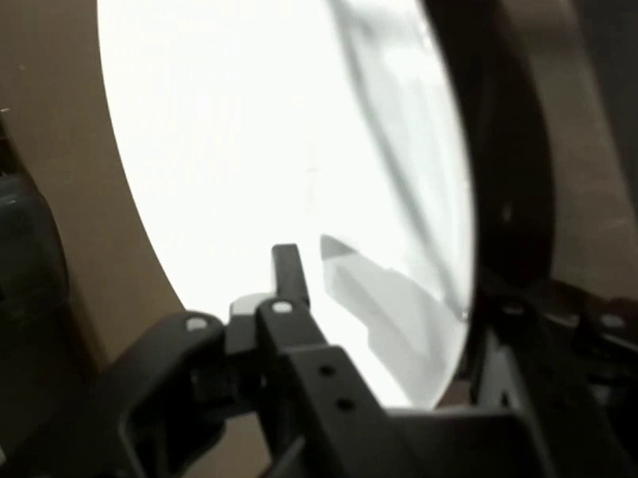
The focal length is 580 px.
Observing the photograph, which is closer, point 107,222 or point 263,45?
point 263,45

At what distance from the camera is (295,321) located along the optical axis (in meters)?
0.12

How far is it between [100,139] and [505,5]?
0.27m

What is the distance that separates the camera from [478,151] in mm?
151

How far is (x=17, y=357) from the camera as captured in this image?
58.0 centimetres

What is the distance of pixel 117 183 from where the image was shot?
0.34 meters

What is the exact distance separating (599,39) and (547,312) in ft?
0.22

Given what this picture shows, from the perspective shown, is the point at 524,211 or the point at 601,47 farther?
the point at 524,211

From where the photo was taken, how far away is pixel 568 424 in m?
0.09

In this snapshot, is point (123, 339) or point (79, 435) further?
point (123, 339)

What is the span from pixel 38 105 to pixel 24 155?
0.286 ft

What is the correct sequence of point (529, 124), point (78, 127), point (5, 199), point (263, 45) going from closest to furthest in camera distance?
point (529, 124), point (263, 45), point (78, 127), point (5, 199)

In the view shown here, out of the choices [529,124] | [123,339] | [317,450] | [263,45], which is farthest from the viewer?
[263,45]

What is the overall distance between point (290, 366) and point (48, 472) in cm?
4.1

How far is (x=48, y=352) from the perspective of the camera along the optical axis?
0.60 metres

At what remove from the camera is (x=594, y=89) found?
0.418 ft

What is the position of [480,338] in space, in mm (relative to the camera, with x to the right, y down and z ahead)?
(40, 25, 150)

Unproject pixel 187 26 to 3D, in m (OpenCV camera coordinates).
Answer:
(-0.046, -0.074, 0.199)

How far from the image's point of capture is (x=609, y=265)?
0.460 ft

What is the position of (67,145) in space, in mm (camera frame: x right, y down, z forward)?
(-171, -64, 380)

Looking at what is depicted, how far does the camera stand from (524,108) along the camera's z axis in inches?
5.43

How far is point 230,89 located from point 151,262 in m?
0.18

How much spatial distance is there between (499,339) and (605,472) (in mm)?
55
